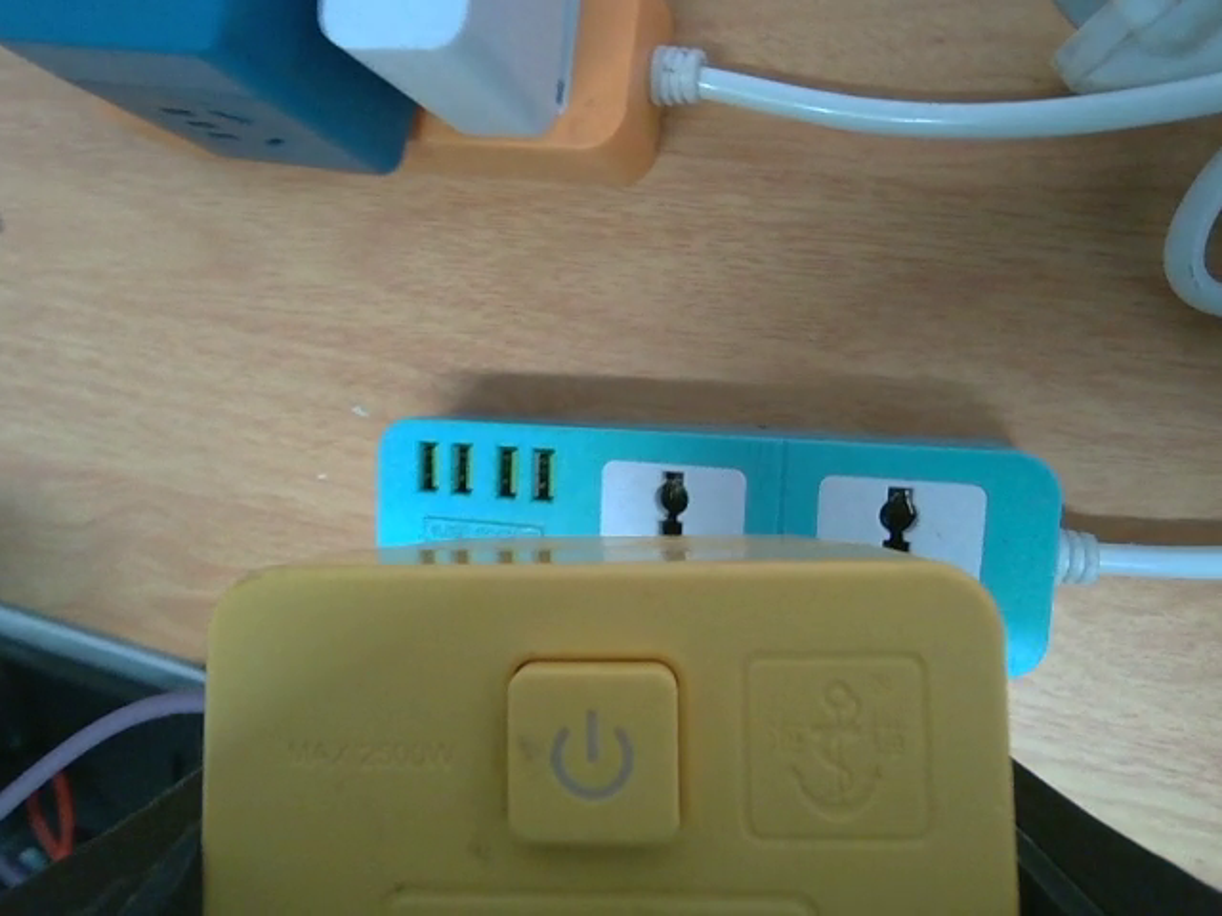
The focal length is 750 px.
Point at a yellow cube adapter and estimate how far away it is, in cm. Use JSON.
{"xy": [680, 726], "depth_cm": 5.4}
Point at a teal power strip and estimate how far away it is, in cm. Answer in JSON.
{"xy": [978, 510], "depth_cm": 15.5}
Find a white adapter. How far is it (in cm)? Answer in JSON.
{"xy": [485, 65], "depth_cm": 13.9}
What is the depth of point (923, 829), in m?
0.053
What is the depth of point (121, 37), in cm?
13.1
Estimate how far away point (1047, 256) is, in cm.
17.4
